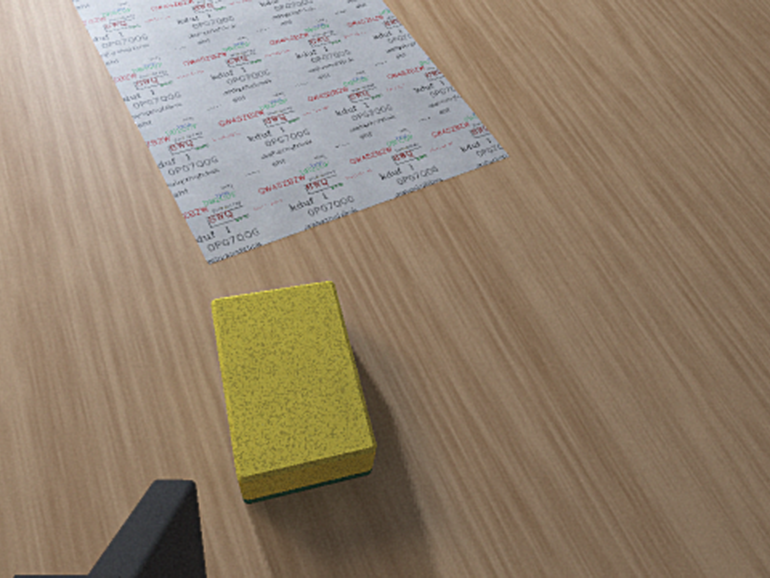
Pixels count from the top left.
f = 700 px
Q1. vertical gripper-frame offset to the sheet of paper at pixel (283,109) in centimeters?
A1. The sheet of paper at pixel (283,109) is 4.9 cm up.

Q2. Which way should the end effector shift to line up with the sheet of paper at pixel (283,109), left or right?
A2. I'm going with left.

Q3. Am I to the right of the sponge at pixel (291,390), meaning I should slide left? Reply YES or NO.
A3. YES.

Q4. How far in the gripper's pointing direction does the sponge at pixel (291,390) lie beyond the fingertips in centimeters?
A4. 19.1 cm or so.

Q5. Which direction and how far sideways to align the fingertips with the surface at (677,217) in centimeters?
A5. It comes to 14.7 cm right.

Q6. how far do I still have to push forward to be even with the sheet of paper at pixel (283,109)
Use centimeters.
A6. 37.9 cm ahead.

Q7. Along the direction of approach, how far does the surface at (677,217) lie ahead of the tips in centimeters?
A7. The surface at (677,217): 36.1 cm.

